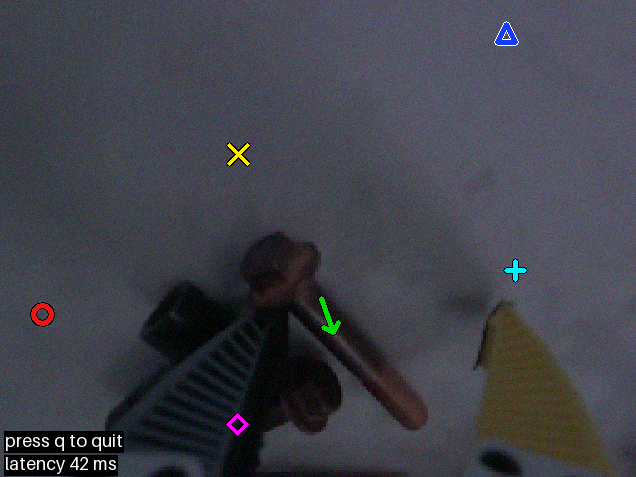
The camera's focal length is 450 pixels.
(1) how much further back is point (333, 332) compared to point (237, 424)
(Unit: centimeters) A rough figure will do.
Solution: Roughly 3 cm.
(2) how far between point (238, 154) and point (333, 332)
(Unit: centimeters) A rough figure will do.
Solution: Roughly 5 cm.
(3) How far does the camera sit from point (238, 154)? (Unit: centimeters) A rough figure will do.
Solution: Roughly 11 cm.
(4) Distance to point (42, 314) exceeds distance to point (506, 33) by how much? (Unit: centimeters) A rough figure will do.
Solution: Roughly 3 cm.
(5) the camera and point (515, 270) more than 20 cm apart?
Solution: Nope.
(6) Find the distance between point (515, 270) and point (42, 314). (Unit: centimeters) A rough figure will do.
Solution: Roughly 13 cm.
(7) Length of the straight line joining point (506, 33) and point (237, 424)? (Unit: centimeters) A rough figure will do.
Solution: Roughly 10 cm.
